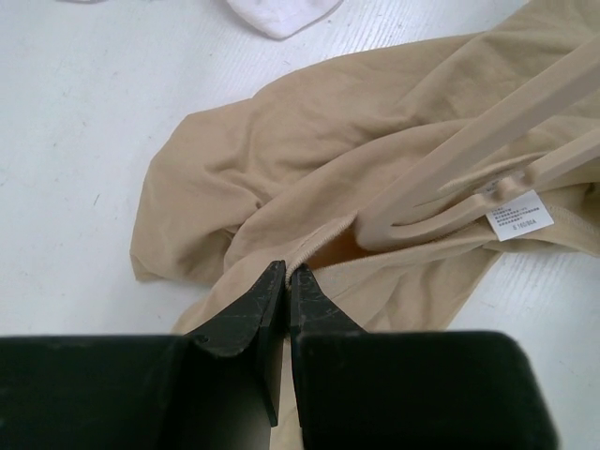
The white label at <517, 214> lies at roughly 198 mm from the camera.
Along the camera's viewing axis, the shirt at <282, 159> is 238 mm out.
Of the two, point <141, 196> and point <23, 122>, the farther is point <23, 122>.
Between point <520, 191> and point <307, 308>, the one closer to the camera is point <307, 308>.
